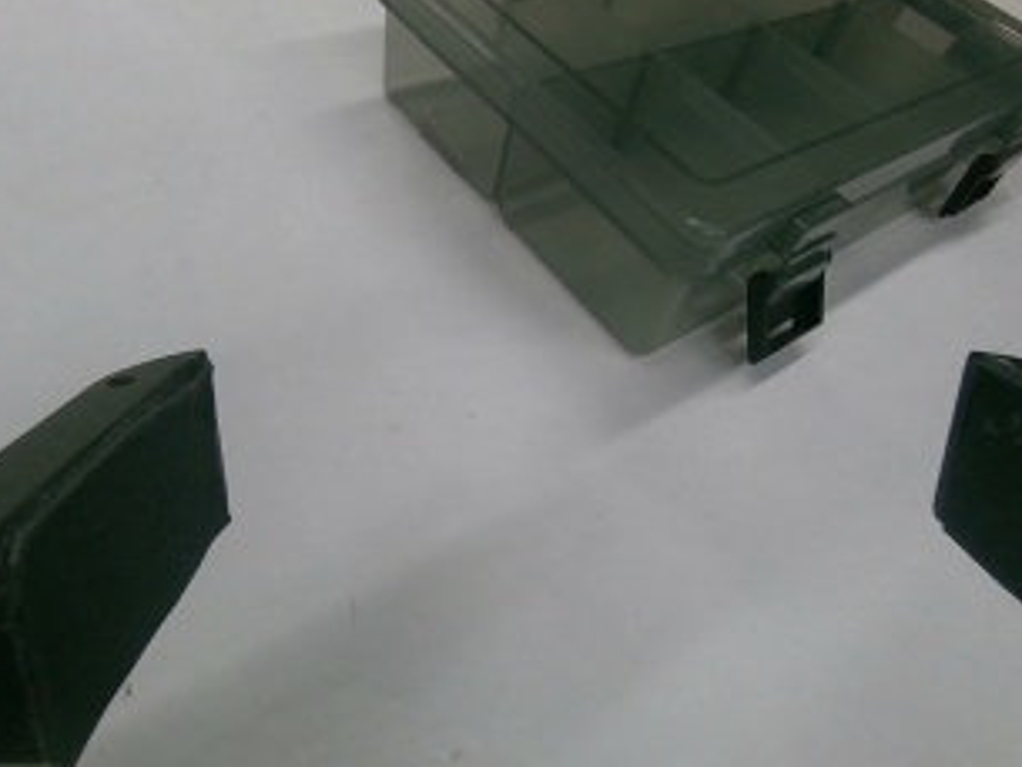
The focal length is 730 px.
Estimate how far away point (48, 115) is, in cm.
20.4
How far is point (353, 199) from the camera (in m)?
0.21
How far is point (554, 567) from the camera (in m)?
0.15
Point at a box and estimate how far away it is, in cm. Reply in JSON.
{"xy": [701, 115], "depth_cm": 19.0}
